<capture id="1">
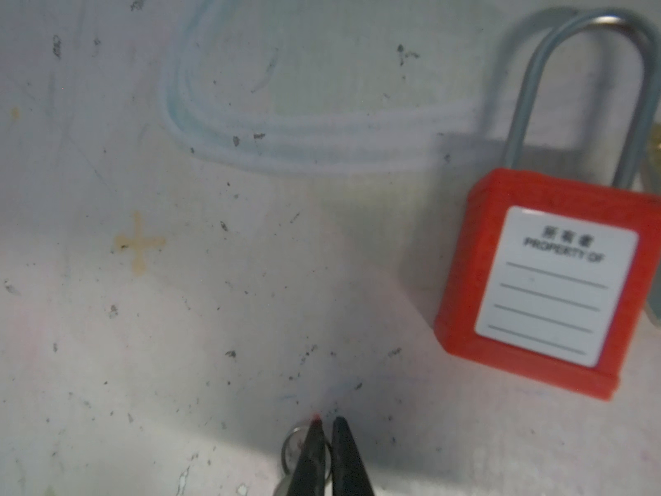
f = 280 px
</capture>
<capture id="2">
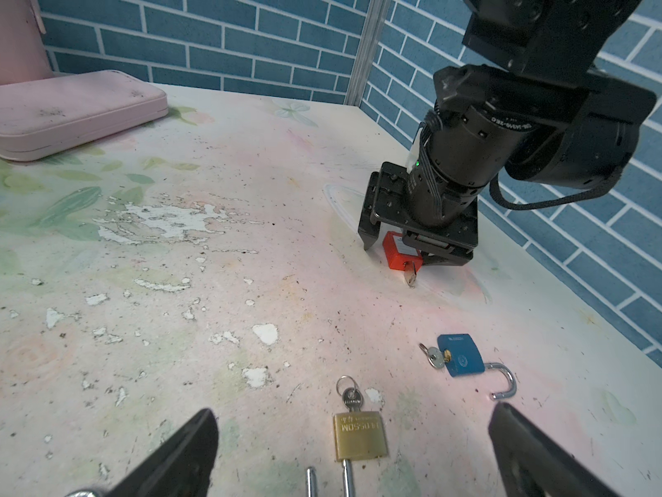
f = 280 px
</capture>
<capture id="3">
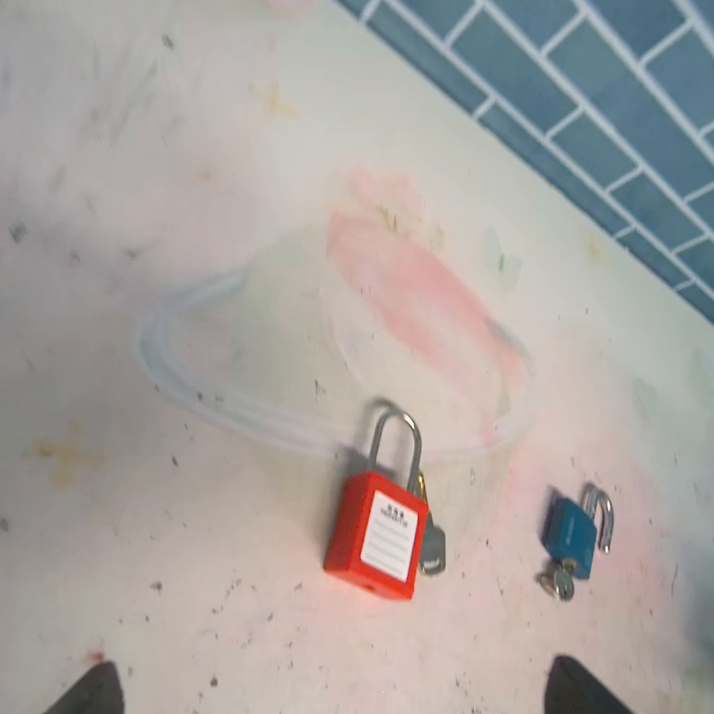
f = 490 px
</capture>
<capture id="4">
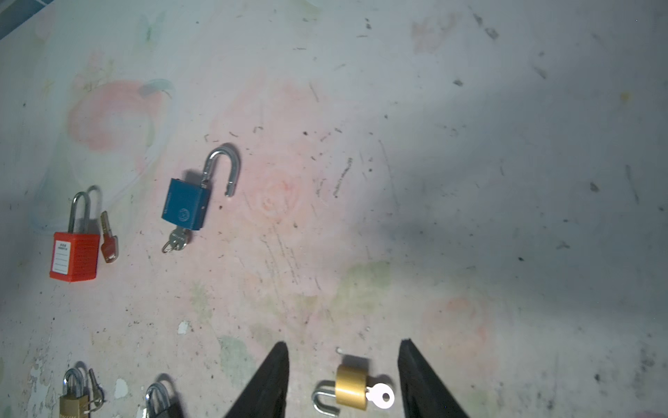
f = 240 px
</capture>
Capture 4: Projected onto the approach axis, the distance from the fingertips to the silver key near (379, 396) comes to 0.9 inches.
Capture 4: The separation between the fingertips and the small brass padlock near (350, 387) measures 2.9 inches.
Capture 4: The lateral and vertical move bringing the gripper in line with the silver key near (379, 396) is 1.0 inches right and 2.8 inches down.
